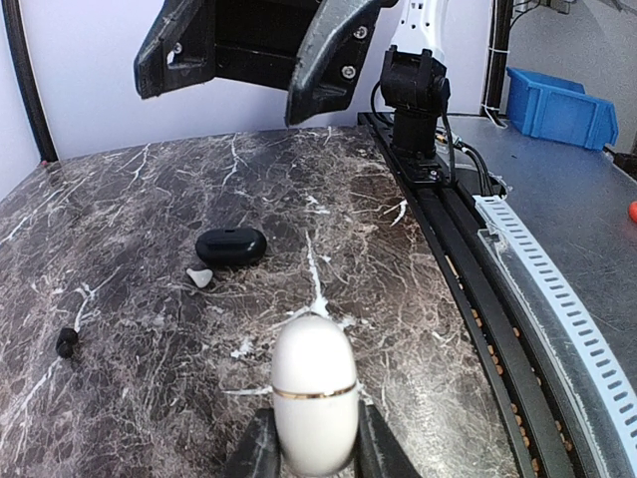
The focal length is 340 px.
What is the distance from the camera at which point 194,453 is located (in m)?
0.171

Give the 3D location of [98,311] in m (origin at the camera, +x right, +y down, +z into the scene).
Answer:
(-0.197, 0.065, 0.259)

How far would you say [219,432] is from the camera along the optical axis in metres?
0.184

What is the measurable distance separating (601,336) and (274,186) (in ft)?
1.288

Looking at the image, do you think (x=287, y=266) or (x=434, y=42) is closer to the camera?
(x=287, y=266)

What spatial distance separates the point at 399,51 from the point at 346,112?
0.913 ft

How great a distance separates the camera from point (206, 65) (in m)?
0.150

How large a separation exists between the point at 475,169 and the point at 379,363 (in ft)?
1.131

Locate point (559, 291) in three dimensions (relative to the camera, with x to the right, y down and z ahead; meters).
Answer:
(0.224, 0.048, 0.260)

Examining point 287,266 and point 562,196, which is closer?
point 287,266

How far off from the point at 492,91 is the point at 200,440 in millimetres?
767

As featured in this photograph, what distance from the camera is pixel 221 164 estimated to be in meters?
0.484

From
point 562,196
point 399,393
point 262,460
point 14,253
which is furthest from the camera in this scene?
point 562,196

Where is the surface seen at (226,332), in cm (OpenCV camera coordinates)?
(-6.9, 7.1, 24.7)

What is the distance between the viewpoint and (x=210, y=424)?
0.188 m

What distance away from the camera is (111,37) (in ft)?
1.665

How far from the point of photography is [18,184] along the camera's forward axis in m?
0.529

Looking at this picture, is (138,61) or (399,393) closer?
(138,61)

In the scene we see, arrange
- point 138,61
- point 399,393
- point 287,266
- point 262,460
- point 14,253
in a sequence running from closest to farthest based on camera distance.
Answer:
point 262,460
point 138,61
point 399,393
point 287,266
point 14,253

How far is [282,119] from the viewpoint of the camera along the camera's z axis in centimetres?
64.9

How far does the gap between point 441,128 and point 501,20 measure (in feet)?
1.005

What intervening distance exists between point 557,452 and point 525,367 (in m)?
0.070

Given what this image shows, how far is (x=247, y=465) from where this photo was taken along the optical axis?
6.2cm
